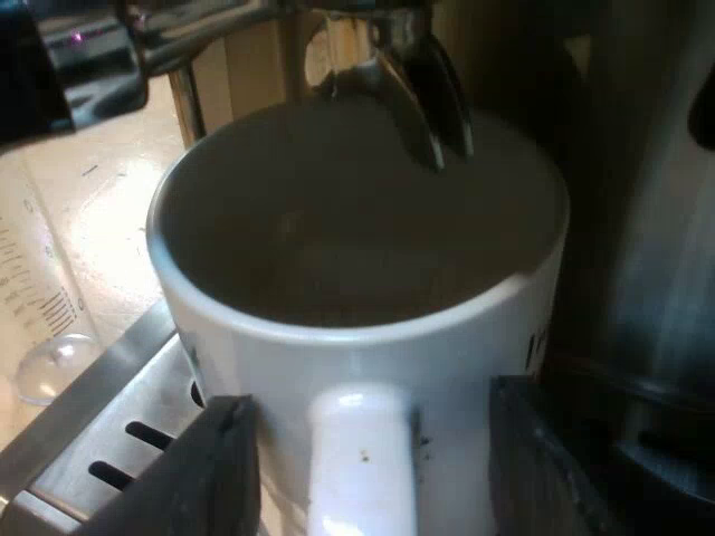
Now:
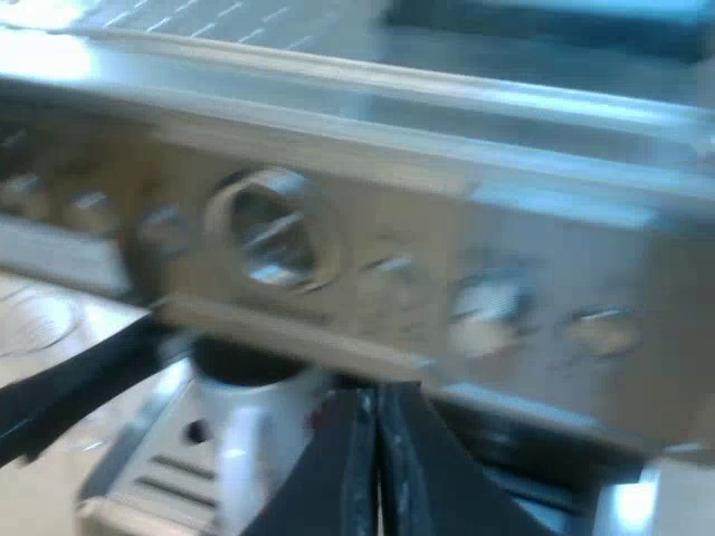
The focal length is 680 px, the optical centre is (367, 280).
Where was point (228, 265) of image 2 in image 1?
out of view
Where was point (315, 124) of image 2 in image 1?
out of view
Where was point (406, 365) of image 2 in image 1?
out of view
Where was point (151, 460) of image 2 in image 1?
[120, 438]
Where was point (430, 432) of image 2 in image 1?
on the gripper
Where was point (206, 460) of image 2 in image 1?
hidden
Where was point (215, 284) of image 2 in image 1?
out of view
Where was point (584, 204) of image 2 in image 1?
out of view
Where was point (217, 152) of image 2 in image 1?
out of view
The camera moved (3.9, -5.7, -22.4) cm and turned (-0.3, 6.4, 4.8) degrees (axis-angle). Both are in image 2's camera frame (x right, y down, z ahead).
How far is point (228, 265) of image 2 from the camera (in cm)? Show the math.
Same point in image 1: out of view, so can't triangulate
Depth ≈ 24.2 cm
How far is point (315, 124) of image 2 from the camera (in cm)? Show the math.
Same point in image 1: out of view, so can't triangulate
Depth ≈ 19.5 cm
